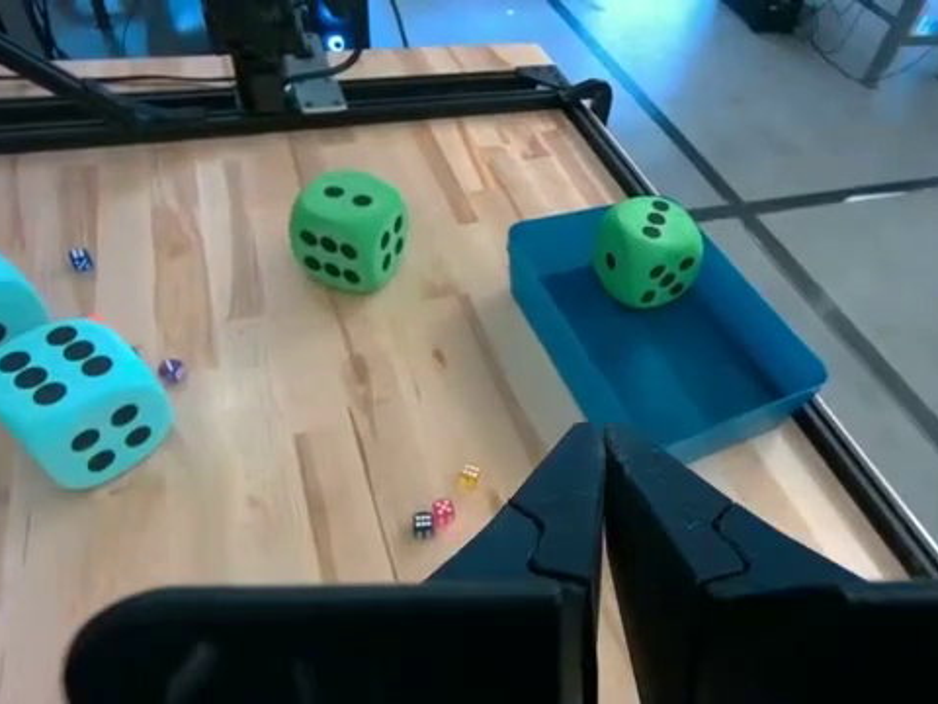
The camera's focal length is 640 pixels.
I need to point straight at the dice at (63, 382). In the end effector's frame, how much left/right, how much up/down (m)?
0.313 to the left; 0.101 down

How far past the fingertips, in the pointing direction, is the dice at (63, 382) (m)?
0.260

